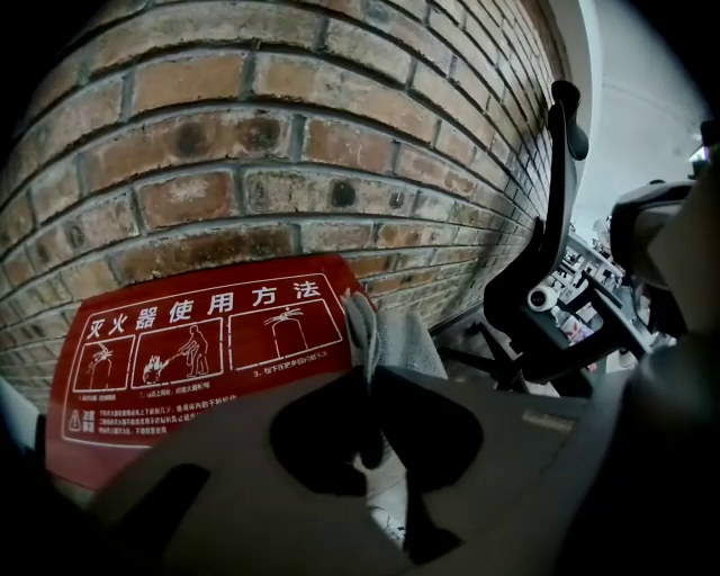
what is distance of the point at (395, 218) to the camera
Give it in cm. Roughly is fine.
26
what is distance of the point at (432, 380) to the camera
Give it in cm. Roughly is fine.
7
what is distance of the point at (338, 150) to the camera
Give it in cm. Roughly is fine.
16
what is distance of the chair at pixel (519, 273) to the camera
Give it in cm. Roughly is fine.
43
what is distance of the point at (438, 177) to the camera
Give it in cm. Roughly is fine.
25
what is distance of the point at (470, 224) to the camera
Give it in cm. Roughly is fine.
39
